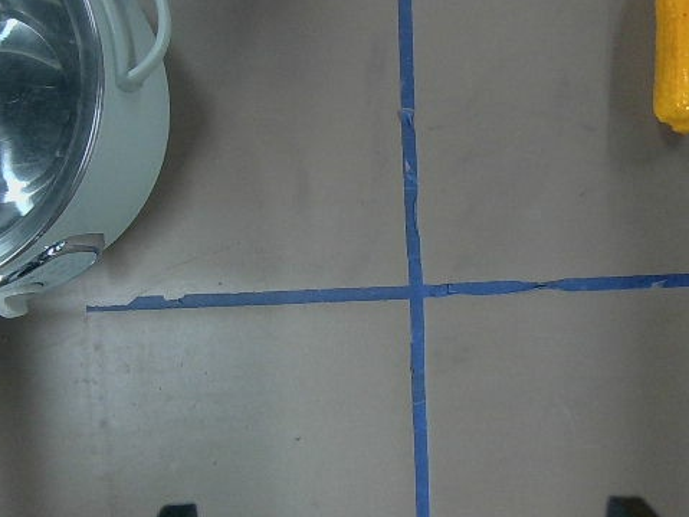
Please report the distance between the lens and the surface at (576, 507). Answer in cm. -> The camera is 50.4 cm from the surface at (576, 507).
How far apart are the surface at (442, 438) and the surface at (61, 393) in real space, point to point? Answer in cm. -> Roughly 29.6 cm.
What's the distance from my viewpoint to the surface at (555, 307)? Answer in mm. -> Around 497 mm.
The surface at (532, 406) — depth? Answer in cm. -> That's 50.1 cm.
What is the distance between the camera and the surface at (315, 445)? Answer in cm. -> Roughly 51.0 cm.
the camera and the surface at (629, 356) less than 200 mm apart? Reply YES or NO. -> NO
